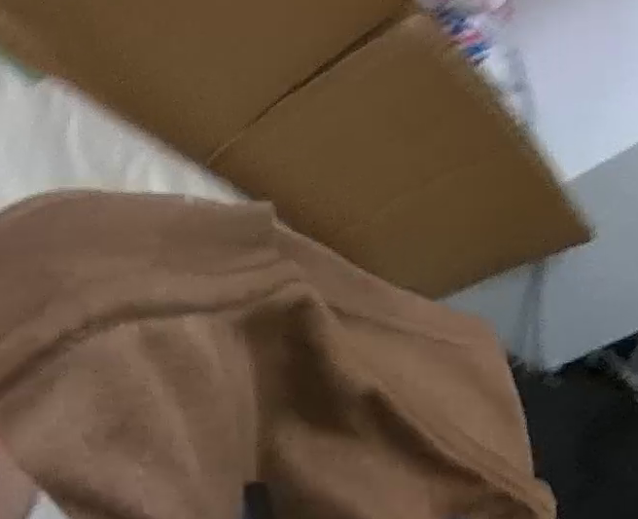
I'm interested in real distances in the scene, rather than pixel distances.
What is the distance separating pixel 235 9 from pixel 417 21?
0.12 metres

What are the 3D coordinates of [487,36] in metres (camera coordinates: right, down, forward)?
(0.138, -0.178, 0.542)

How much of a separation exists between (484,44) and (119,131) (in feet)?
0.95

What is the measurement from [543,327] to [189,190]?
364 mm

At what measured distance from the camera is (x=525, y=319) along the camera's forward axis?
2.141 ft

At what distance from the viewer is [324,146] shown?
514 millimetres

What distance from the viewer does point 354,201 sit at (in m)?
0.55

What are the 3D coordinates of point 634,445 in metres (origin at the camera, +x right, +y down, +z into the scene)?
(0.353, 0.192, 0.714)

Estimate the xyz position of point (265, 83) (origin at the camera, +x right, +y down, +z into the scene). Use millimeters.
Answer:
(-35, -122, 486)

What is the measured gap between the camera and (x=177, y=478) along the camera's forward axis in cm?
10.1

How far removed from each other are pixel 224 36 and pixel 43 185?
160 millimetres

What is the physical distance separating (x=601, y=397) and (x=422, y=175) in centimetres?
38.6

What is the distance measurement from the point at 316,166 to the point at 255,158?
45mm

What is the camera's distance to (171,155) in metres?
0.51

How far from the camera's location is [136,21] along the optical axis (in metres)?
0.46

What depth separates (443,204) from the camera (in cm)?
54.4

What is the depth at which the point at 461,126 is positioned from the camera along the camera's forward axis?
1.601 feet

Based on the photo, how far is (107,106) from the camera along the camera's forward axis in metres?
0.50
